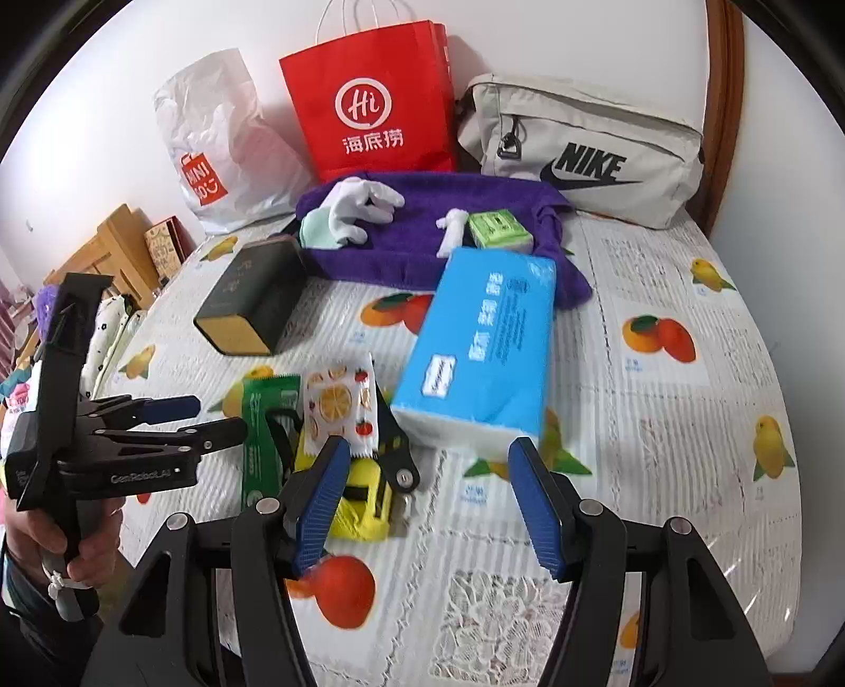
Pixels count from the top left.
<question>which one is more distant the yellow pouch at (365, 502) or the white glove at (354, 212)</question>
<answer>The white glove.</answer>
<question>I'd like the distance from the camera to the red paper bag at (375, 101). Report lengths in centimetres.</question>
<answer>~34.9 cm.</answer>
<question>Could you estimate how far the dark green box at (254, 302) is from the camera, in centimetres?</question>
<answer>~26.2 cm.</answer>
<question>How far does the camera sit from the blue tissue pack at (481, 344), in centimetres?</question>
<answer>~19.8 cm.</answer>
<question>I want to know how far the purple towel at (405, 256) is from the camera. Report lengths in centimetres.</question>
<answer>~30.1 cm.</answer>
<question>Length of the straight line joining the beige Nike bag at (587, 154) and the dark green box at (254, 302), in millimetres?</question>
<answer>~420 mm.</answer>
